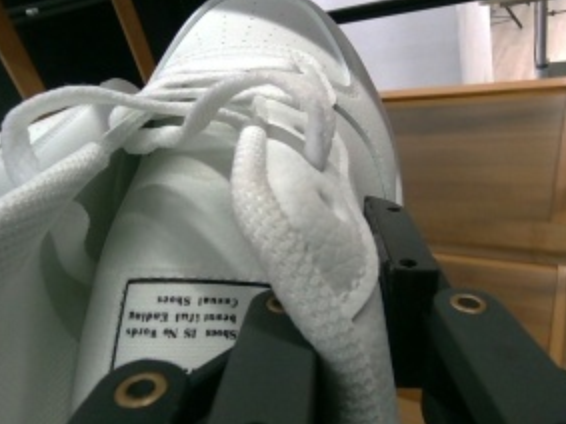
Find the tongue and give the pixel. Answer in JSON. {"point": [185, 241]}
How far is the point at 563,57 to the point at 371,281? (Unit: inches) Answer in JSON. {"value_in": 74.3}
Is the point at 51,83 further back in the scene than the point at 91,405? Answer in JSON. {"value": true}
